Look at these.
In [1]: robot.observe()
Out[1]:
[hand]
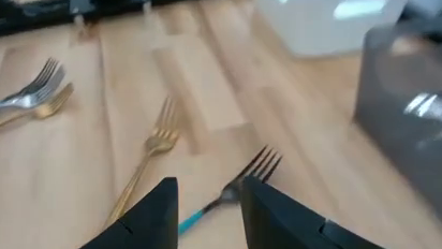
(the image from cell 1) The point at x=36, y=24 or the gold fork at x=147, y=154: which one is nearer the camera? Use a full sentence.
Between the gold fork at x=147, y=154 and the point at x=36, y=24, the nearer to the camera turns out to be the gold fork at x=147, y=154.
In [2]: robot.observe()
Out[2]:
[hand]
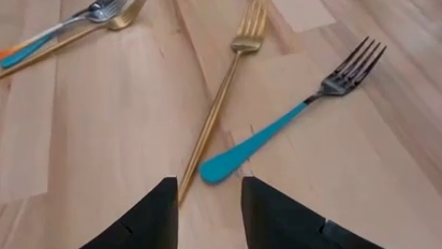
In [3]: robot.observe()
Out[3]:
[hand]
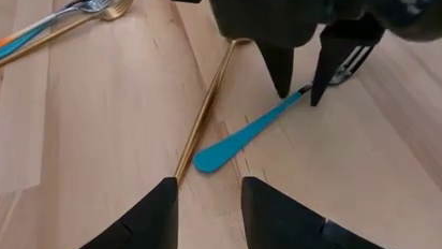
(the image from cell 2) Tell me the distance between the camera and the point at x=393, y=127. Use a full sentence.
The camera is separated from the point at x=393, y=127 by 256 mm.
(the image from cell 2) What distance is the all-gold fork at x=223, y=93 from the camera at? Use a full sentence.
The z-distance from the camera to the all-gold fork at x=223, y=93 is 284 mm.
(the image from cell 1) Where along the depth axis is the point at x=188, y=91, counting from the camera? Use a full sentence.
From the lens, the point at x=188, y=91 is about 385 mm away.
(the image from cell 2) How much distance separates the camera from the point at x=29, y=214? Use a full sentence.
Along the camera's viewing axis, the point at x=29, y=214 is 232 mm out.
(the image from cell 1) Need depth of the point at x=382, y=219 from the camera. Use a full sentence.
Judging by eye, the point at x=382, y=219 is 265 mm from the camera.
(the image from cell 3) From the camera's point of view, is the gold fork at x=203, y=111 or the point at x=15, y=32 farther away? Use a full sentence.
Seen from the camera, of the point at x=15, y=32 and the gold fork at x=203, y=111 the further one is the point at x=15, y=32.
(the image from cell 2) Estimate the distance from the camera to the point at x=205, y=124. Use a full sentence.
The distance between the lens and the point at x=205, y=124 is 266 mm.
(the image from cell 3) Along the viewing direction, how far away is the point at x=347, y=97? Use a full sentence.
The estimated depth of the point at x=347, y=97 from the camera is 269 mm.
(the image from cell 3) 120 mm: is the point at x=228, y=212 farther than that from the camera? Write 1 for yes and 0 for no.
1
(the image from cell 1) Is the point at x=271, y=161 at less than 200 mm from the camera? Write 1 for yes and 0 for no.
0
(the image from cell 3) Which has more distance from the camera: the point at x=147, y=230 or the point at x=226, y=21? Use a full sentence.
When the point at x=226, y=21 and the point at x=147, y=230 are compared by camera distance, the farther is the point at x=226, y=21.
